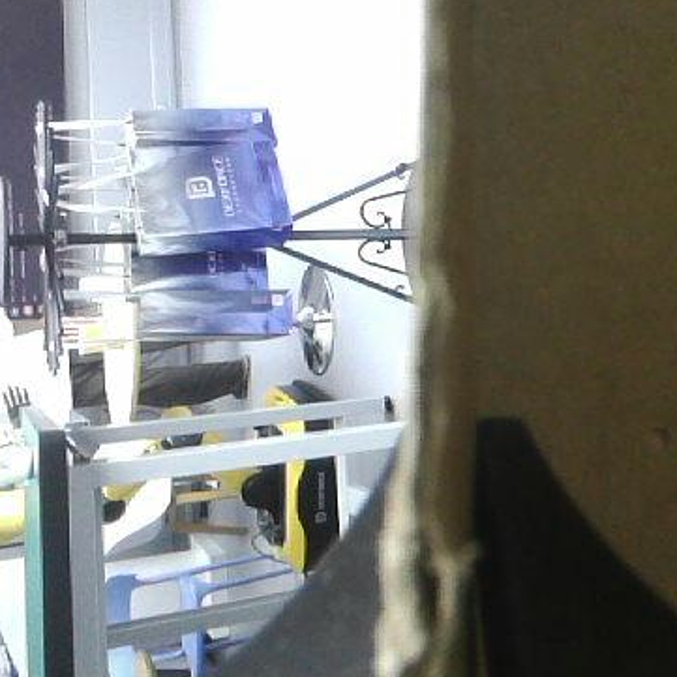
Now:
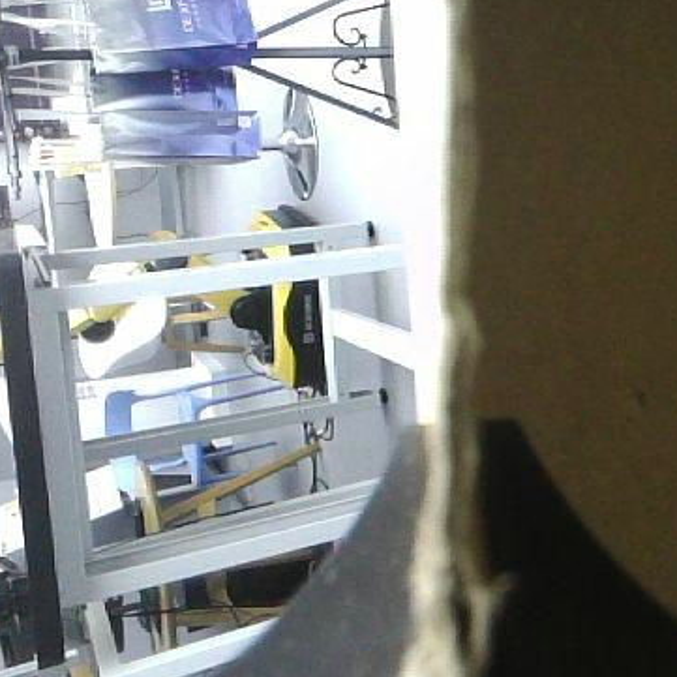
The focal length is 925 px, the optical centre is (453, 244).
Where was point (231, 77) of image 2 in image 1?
[263, 258]
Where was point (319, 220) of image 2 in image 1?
[335, 395]
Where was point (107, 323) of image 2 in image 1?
[118, 503]
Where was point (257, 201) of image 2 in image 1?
[272, 377]
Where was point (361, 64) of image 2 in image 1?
[385, 245]
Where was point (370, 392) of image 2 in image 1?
hidden
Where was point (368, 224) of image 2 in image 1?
[386, 398]
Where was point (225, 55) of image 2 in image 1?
[261, 238]
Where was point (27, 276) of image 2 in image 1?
[68, 452]
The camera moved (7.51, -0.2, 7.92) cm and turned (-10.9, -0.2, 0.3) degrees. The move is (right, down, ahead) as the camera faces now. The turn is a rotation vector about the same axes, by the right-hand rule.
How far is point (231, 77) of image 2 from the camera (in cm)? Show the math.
Same point in image 1: (263, 258)
Lens distortion: small
With the camera's turn undone = (263, 258) rotated by (10.9, 0.2, -0.3) degrees = (263, 81)
Disparity in x = 263 - 231 = 32 px
Pixels from centre = 263 - 453 = -190 px
Depth = (focal length × move right - pixels from centre × move ahead) / disparity = (925 × 7.51 - (-190) × 7.92) / 32 = (6946.75 - (-1504.8)) / 32 = 8451.55 / 32 = 264.1 cm
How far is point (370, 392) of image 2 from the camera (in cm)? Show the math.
Same point in image 1: hidden, so can't triangulate
Depth ≈ 359.0 cm
